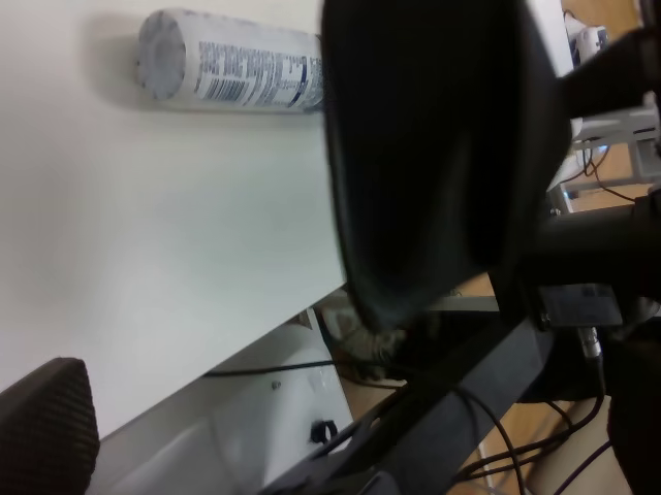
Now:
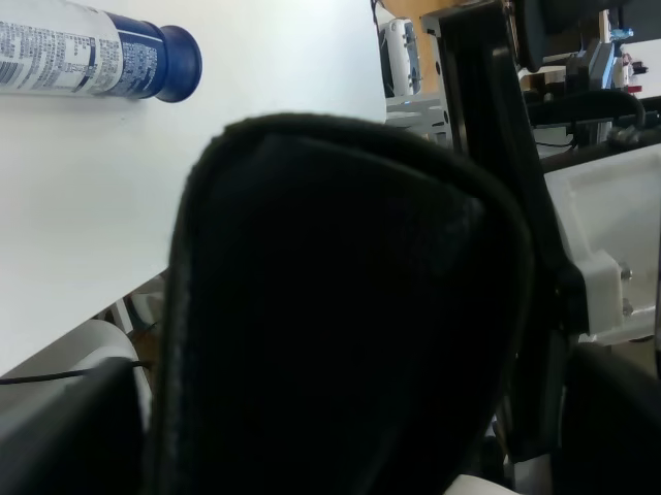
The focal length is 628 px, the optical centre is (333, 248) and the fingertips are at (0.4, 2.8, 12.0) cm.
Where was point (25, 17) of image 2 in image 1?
[250, 41]
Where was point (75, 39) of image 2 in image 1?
[290, 59]
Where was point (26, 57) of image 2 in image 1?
[251, 76]
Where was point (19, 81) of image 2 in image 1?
[245, 99]
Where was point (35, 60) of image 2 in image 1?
[258, 79]
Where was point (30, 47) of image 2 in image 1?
[254, 68]
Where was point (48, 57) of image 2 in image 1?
[268, 75]
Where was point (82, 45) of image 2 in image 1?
[295, 64]
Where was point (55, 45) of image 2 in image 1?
[274, 65]
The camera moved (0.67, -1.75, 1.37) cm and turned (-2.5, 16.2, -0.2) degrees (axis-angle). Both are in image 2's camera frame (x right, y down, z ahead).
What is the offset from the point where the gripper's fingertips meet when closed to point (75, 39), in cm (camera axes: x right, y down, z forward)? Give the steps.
In image 1: (290, 59)
Lens distortion: small, but the parallax is too slight for a reliable depth
Estimated depth ≈ 31.3 cm
Right of the camera ≈ -12.7 cm
Down from the camera ≈ -10.3 cm
Offset = (right, down, depth) − fingertips = (-12.7, -10.3, 31.3) − (0.4, 2.8, 12.0) = (-13.1, -13.1, 19.3) cm
Between the fingers? no
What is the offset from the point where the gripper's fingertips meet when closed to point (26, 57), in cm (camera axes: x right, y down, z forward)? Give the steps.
In image 1: (251, 76)
Lens distortion: small, but the parallax is too slight for a reliable depth
Estimated depth ≈ 29.2 cm
Right of the camera ≈ -14.1 cm
Down from the camera ≈ -8.8 cm
Offset = (right, down, depth) − fingertips = (-14.1, -8.8, 29.2) − (0.4, 2.8, 12.0) = (-14.5, -11.6, 17.2) cm
Between the fingers? no
